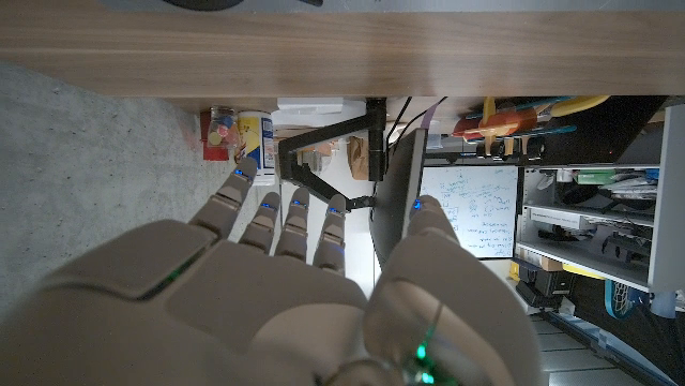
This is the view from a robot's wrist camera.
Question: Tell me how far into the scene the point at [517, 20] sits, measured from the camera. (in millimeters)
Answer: 241 mm.

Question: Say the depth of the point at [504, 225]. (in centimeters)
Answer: 200.4 cm.

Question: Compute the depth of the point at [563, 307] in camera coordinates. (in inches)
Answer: 76.9 in.

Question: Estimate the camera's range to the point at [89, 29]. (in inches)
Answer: 9.4 in.

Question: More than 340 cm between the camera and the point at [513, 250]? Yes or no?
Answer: No.

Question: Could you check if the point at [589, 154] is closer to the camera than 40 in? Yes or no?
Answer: Yes.

